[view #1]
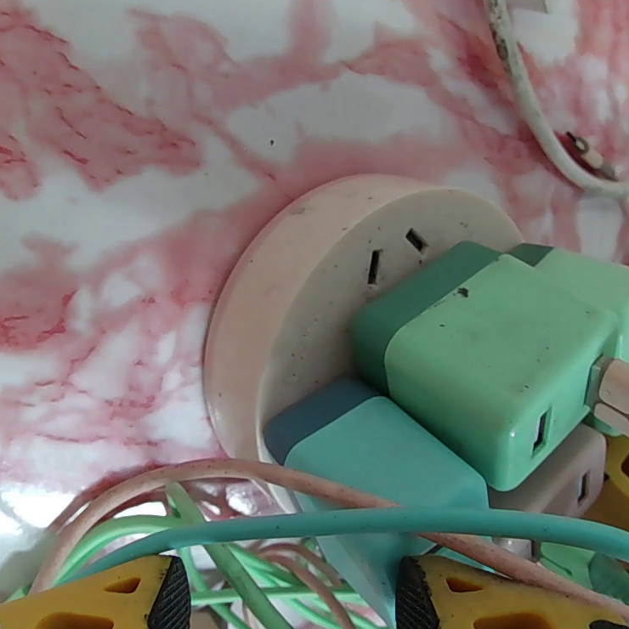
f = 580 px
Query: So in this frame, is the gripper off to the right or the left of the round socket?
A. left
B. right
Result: A
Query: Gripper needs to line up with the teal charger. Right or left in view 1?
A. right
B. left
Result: A
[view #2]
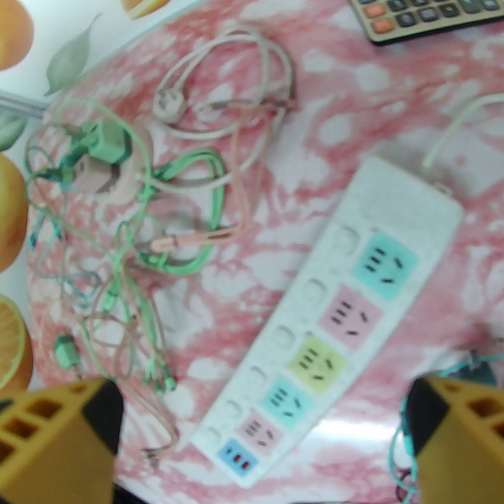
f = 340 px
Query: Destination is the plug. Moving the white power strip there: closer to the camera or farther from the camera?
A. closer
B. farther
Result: B
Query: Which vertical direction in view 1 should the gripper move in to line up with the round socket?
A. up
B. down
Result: A
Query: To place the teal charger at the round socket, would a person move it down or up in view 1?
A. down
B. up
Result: B
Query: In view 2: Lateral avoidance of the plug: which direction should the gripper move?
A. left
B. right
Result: B
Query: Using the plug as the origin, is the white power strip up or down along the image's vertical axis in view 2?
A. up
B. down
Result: B
